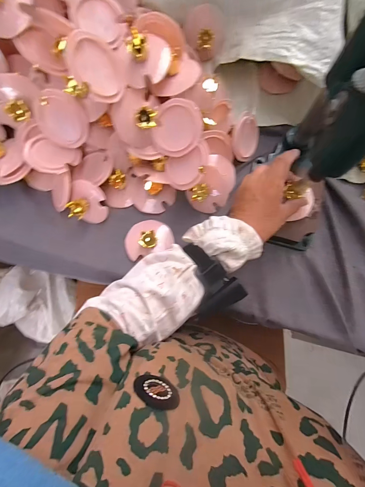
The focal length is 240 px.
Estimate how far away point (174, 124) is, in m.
0.341
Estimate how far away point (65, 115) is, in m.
0.340
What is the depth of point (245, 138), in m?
0.402
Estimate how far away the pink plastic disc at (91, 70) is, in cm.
29.2
